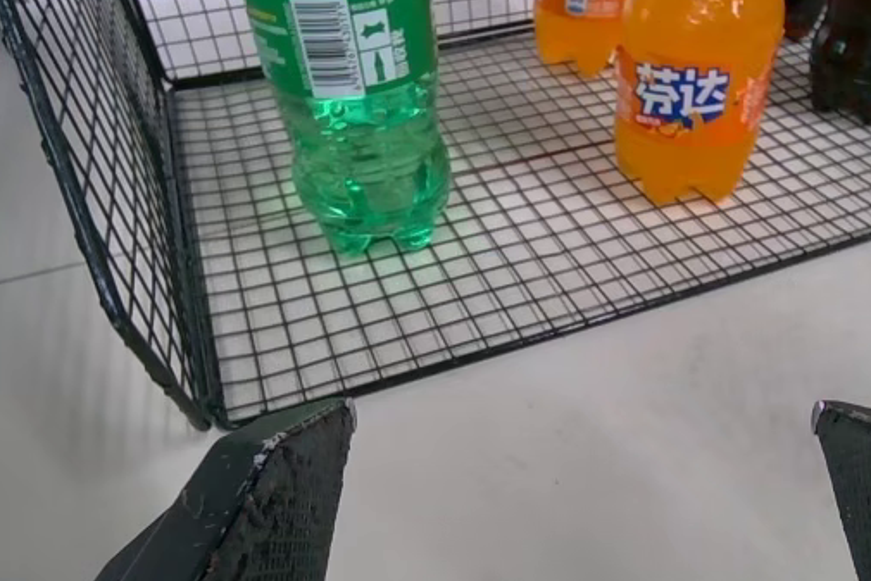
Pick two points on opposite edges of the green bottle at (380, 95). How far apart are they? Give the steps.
Actual span ≈ 5.7 cm
Endpoints: (279, 106), (437, 90)
Apparent span = √((437 - 279)² + (106 - 90)²) = 159 px
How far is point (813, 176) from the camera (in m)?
0.32
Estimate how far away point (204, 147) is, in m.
0.34
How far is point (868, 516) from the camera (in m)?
0.09
